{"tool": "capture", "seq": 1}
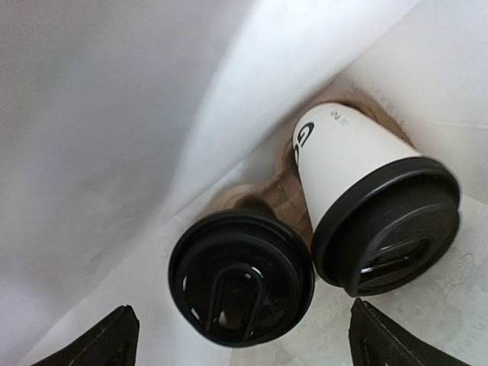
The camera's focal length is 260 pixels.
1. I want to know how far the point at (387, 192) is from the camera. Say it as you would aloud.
one hundred three millimetres
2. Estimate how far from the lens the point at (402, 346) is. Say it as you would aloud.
fifty-five millimetres
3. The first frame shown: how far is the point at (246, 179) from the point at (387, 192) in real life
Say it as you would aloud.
one hundred fifty-one millimetres
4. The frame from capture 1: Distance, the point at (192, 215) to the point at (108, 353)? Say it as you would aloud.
one hundred eighty-nine millimetres
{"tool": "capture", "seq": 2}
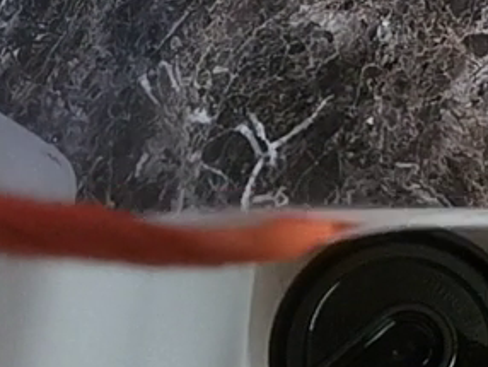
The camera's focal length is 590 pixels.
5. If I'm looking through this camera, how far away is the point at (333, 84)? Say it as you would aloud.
three hundred thirty-one millimetres
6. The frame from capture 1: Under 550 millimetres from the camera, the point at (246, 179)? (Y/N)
Y
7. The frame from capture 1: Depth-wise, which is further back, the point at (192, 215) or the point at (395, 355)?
the point at (192, 215)
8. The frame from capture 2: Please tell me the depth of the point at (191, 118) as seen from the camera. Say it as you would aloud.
three hundred fifty millimetres
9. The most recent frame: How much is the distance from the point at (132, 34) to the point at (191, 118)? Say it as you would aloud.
seventy-five millimetres
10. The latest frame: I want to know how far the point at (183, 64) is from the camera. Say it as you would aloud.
three hundred fifty-eight millimetres
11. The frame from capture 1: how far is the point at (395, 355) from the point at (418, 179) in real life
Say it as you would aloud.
seventy-nine millimetres
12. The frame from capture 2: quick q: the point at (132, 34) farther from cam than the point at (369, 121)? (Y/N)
Y
